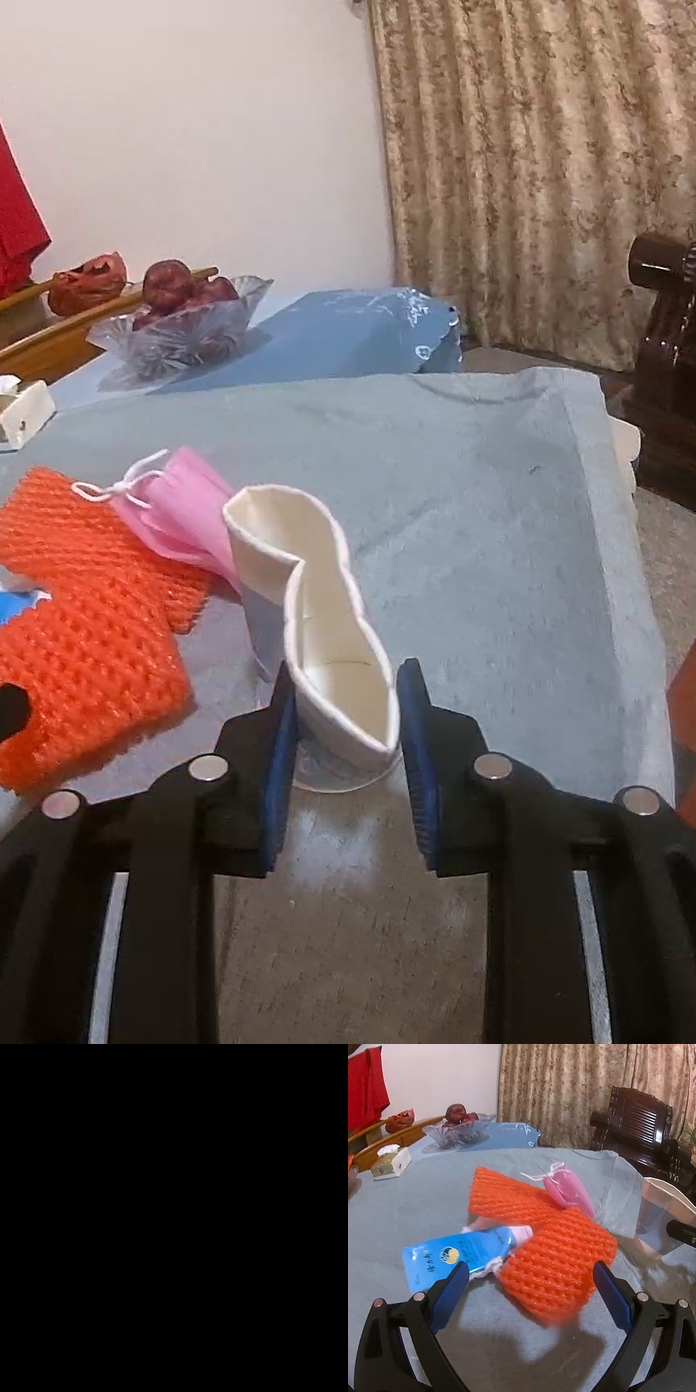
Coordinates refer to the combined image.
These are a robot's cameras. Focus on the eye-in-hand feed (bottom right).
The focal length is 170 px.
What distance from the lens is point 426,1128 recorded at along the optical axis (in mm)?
447

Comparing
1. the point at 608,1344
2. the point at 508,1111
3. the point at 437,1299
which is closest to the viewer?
the point at 437,1299

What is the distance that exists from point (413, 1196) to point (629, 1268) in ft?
1.212

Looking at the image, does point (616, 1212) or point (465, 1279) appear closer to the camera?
point (465, 1279)

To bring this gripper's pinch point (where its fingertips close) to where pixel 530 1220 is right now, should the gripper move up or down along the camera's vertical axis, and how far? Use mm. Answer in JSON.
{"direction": "up", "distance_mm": 33}

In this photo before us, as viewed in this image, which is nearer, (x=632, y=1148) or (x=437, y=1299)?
(x=437, y=1299)

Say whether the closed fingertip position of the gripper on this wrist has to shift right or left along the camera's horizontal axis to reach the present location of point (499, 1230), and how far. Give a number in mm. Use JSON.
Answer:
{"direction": "left", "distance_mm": 31}

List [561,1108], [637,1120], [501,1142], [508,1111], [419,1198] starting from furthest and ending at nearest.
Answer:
[508,1111] > [561,1108] > [637,1120] > [501,1142] > [419,1198]

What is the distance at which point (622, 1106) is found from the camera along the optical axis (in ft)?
3.817

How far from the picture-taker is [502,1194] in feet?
0.564

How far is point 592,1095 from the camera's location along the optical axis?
4.585 feet

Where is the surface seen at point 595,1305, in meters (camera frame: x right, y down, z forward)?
(0.068, 0.083, 0.128)

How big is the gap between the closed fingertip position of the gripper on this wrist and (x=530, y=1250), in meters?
0.010

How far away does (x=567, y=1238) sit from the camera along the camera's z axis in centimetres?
13.8

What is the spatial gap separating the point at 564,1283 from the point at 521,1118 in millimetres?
2393

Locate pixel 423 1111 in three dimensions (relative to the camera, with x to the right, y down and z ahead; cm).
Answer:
(-100.8, -106.1, 117.0)

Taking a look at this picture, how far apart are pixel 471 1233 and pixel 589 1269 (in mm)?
117

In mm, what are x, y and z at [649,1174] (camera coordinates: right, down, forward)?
(932, -329, 912)

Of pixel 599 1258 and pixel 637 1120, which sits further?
pixel 637 1120

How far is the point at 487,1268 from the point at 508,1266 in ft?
0.084

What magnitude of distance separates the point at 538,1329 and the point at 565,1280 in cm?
5.1

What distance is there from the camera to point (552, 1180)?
0.186 meters

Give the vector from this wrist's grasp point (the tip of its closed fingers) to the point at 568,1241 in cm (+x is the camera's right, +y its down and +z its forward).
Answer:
(3.2, -1.6, 0.6)

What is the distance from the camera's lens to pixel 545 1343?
106 mm

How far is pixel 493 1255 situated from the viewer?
0.151 m

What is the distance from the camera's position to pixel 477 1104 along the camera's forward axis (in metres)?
1.740

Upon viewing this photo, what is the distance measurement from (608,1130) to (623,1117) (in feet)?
1.633
